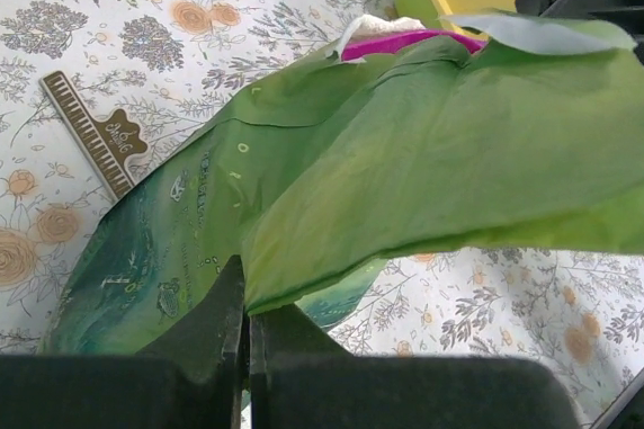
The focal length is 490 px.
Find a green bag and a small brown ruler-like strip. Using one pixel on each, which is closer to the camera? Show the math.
Green bag: pixel (428, 149), depth ≈ 10.5 cm
Small brown ruler-like strip: pixel (109, 141), depth ≈ 36.8 cm
Comparison: 10.5 < 36.8
Answer: green bag
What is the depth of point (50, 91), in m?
0.37
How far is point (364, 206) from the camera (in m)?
0.10
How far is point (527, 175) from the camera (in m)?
0.09
